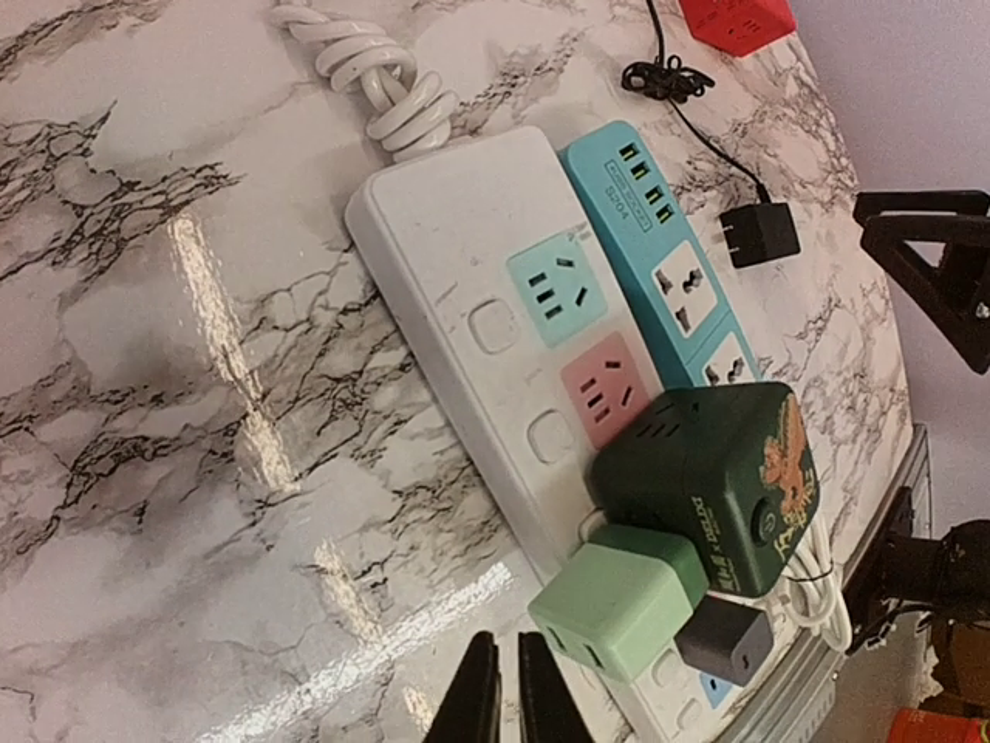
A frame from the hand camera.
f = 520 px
For someone standing opposite the camera and facing it, is the dark green plug at (x=713, y=468) to their right or left of the white power strip at (x=483, y=254)? -> left
With pixel x increasing to the right, is the teal power strip at (x=686, y=318)'s x-coordinate minus the image centre's x negative or positive? -> positive
Under the convention that brightness falls off with distance from the lens in a depth image, which object shows up more brightly, the teal power strip at (x=686, y=318) or the dark green plug at (x=713, y=468)? -> the dark green plug
If the robot pushed the white power strip at (x=483, y=254) sideways toward the teal power strip at (x=686, y=318), would it push to the right or left, as seen by the camera? -> right
If I draw an arrow from the gripper to the black plug at (x=761, y=232), does it point left or right? -> right
With the least rotation, the arm should get the dark green plug at (x=713, y=468) off the edge of the image. Should the camera yaw right or left? -> left
